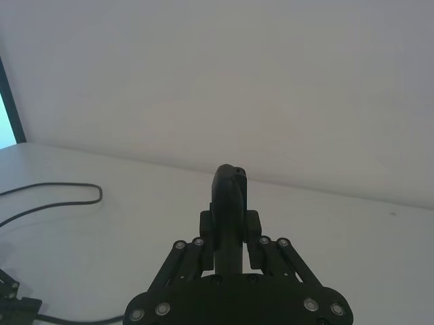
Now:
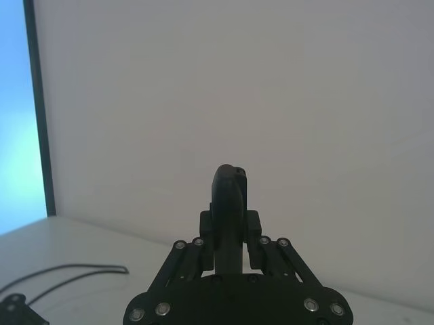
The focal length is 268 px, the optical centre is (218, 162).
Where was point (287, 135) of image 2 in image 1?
[276, 21]
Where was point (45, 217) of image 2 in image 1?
[14, 144]
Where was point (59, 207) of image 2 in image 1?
[28, 135]
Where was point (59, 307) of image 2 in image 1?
[30, 222]
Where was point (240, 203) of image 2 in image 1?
on the gripper
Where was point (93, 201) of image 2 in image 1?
[63, 123]
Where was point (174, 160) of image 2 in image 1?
[146, 66]
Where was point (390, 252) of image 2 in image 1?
[384, 152]
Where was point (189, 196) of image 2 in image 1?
[167, 107]
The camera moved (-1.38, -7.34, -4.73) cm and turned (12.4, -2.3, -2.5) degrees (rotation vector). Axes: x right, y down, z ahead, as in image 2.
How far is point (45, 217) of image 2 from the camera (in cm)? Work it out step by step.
Match in image 1: (14, 144)
Lens distortion: small
Without the rotation = (14, 144) rotated by (-12.4, 2.3, 2.5) degrees = (29, 193)
Shift in y = 193 - 217 = -24 px
Pixels from centre = 193 - 162 = 31 px
Depth = (focal length × move down - pixels from centre × move ahead) / shift = (268 × (-7.34) - 31 × (-4.73)) / (-24) = (-1967.12 - (-146.63)) / (-24) = -1820.49 / (-24) = 75.9 cm
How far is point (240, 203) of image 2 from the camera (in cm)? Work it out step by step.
Match in image 1: it moves with the camera, so can't triangulate
Estimated depth ≈ 15.6 cm
